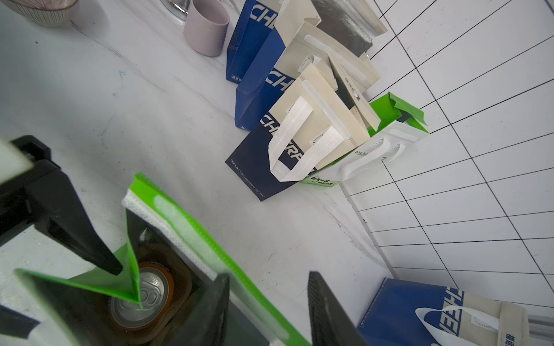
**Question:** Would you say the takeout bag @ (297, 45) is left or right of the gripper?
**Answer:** Right, as far as I can tell.

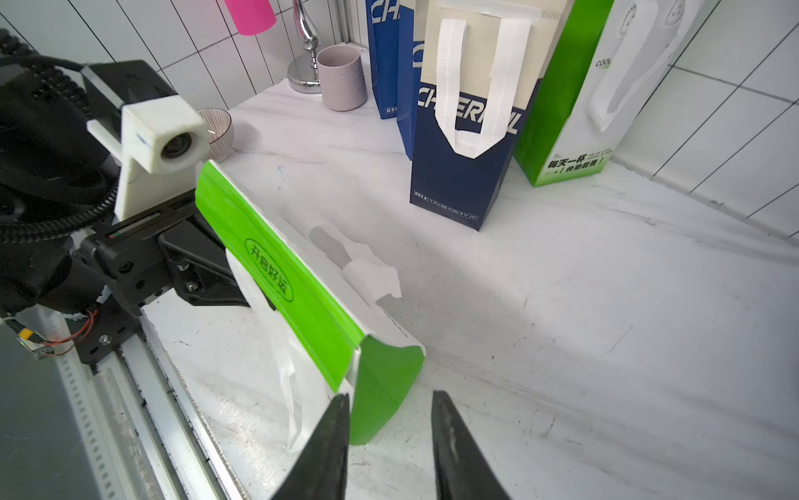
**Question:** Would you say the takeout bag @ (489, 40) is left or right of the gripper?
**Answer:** Right, as far as I can tell.

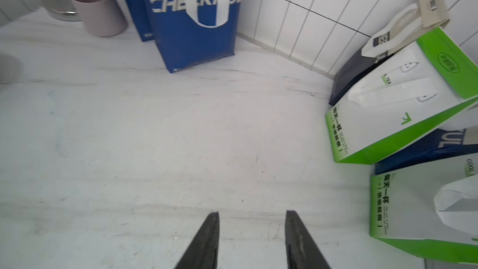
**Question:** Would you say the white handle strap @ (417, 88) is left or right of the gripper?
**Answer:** Right, as far as I can tell.

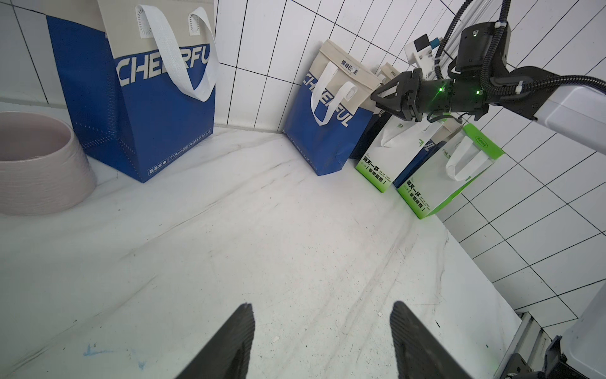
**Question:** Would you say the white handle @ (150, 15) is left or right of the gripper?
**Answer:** Left, as far as I can tell.

